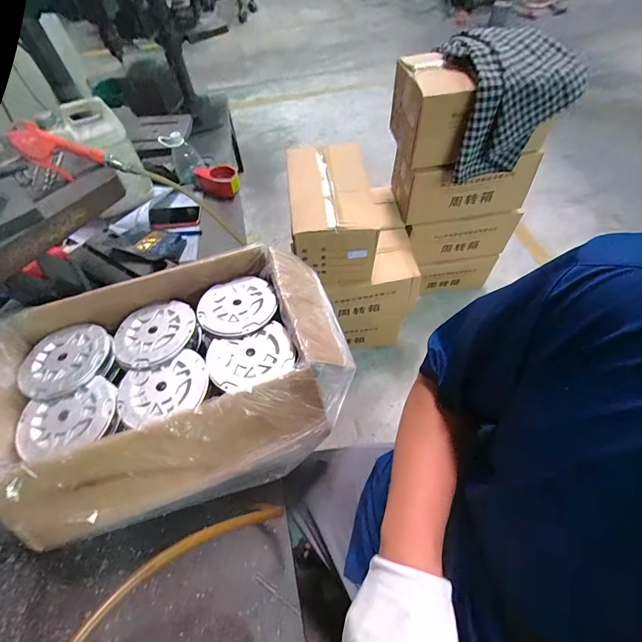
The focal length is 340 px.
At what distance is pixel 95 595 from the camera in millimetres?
520

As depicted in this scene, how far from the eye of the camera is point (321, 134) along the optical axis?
2.430 meters

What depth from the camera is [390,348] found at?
1.476 meters

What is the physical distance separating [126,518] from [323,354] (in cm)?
35.2

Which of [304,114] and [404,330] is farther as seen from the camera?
[304,114]

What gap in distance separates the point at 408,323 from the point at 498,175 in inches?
25.95

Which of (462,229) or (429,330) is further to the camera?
(429,330)

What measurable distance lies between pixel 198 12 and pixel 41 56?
29.08 inches

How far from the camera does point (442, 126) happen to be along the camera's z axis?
3.174 feet

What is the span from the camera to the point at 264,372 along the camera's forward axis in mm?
521

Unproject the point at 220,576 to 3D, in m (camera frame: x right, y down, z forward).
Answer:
(-0.161, 0.407, 0.538)

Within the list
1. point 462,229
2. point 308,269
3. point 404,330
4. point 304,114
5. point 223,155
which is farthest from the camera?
point 304,114

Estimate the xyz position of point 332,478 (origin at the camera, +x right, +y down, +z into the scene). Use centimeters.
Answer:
(1.9, 26.7, 57.2)

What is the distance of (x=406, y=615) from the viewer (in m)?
0.258

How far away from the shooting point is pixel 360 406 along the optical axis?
1.398 m

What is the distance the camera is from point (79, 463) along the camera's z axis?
42.7 cm

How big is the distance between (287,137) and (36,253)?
211.3cm

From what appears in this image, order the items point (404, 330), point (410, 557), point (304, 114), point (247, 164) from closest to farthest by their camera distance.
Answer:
point (410, 557) < point (404, 330) < point (247, 164) < point (304, 114)

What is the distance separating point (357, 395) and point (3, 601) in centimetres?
111.5

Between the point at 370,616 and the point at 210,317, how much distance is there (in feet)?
1.479

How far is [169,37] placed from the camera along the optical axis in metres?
1.455

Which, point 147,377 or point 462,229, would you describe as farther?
point 462,229

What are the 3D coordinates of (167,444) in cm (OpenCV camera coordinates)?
(-20.3, 16.3, 44.7)
